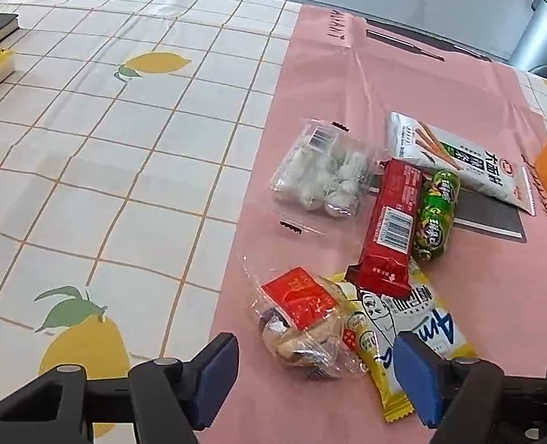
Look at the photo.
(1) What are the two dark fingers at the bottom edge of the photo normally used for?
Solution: gripping and picking things up
(2) What is the depth value of the dark flat card @ (489,219)?
Solution: That's 30.6 centimetres.
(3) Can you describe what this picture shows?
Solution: Two dark gripper fingers reach toward a group of small packets in clear, red, green, yellow and white wrapping on a pink mat, beside a white grid-patterned surface decorated with yellow fruit and green leaves.
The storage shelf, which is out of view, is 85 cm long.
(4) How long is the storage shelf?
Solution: The storage shelf is 85 cm long.
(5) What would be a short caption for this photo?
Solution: Gripper above small wrapped packets on a pink mat
